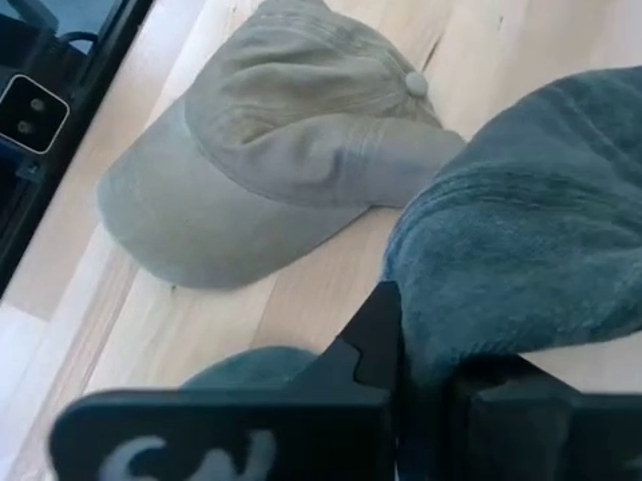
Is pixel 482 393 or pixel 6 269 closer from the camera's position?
pixel 482 393

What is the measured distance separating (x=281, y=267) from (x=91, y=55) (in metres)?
0.23

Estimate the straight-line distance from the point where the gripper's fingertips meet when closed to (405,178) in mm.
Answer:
140

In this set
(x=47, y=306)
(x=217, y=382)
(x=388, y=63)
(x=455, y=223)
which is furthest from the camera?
(x=47, y=306)

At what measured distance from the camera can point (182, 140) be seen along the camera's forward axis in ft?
0.86

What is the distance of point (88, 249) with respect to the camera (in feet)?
1.03

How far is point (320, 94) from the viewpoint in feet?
0.86

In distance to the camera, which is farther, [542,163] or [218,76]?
[218,76]

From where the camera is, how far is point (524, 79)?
27.1cm

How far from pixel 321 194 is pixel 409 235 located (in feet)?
0.56

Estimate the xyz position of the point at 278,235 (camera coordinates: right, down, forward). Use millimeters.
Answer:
(-25, -3, 267)

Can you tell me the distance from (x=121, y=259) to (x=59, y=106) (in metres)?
0.12

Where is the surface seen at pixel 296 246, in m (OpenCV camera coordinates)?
(-0.015, 0.004, 0.272)

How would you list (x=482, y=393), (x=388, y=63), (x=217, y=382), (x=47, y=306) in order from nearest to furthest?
(x=482, y=393), (x=217, y=382), (x=388, y=63), (x=47, y=306)

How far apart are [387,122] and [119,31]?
24.6 cm

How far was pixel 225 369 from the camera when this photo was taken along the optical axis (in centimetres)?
25.1

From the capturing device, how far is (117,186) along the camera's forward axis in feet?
0.87

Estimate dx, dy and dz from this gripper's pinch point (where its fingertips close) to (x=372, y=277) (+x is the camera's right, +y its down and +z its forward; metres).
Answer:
(0.013, 0.004, 0.156)

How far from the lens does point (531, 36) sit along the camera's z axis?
0.28m

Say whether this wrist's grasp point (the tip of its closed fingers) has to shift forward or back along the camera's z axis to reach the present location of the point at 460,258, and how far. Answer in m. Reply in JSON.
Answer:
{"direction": "back", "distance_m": 0.030}

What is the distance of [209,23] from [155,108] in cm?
7.9

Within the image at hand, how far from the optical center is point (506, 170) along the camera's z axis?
3.29 inches

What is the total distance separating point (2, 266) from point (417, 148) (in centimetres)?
29.9

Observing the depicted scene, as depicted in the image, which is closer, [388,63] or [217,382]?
[217,382]

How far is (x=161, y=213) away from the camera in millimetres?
259

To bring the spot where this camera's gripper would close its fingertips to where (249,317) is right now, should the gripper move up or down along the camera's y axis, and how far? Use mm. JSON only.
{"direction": "down", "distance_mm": 30}

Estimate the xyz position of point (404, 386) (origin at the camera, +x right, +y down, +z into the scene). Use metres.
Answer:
(0.015, 0.026, 0.076)
